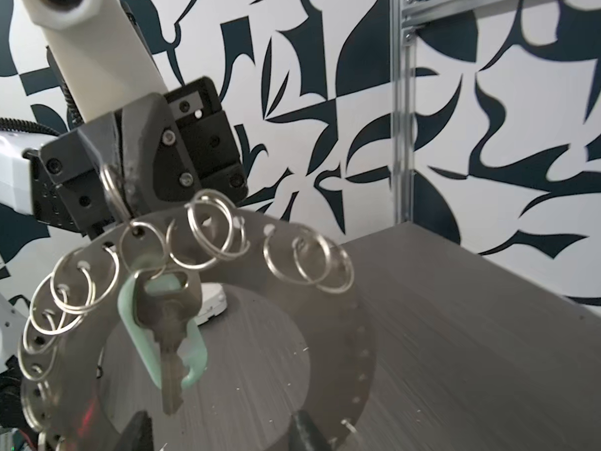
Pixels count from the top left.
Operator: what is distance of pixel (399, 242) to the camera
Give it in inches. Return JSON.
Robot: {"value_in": 30.9}
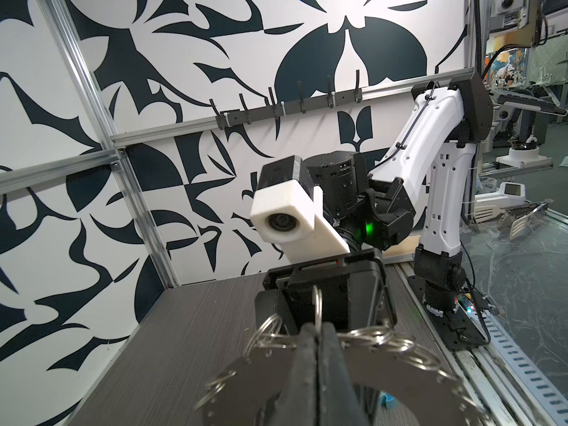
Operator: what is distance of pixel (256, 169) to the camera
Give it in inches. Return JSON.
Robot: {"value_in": 28.9}
